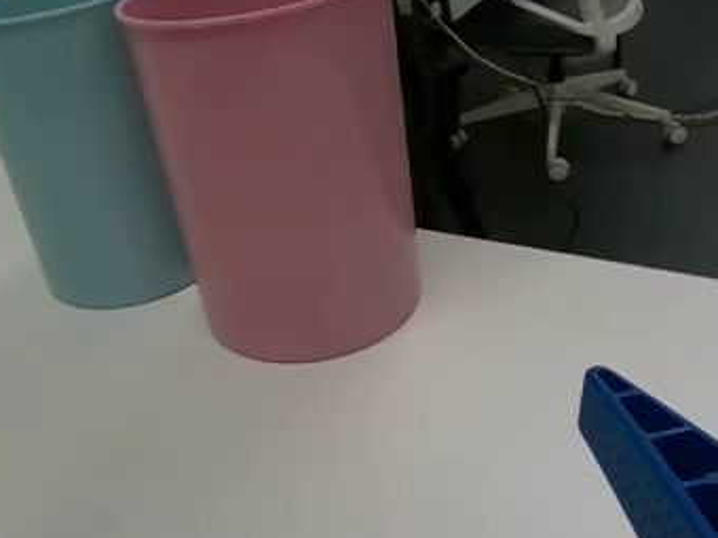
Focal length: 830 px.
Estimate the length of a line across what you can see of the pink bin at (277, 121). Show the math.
Actual size ≈ 14.0 cm
Edges: (168, 178), (403, 138)
Size in the image = √((403 - 168)² + (178 - 138)²) = 238 px
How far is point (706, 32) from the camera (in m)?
3.216
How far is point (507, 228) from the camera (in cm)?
218.4
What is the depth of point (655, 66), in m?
3.023
